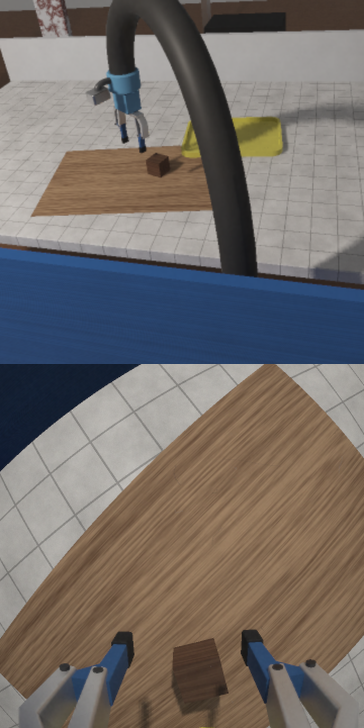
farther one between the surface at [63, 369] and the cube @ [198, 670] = The surface at [63, 369]
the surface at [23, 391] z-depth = 0.393 metres
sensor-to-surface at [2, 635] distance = 0.254 metres
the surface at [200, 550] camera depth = 0.248 metres
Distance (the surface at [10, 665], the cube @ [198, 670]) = 0.229 metres
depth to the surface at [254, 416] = 0.239 metres
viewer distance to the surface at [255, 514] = 0.246 metres
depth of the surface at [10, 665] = 0.257 metres
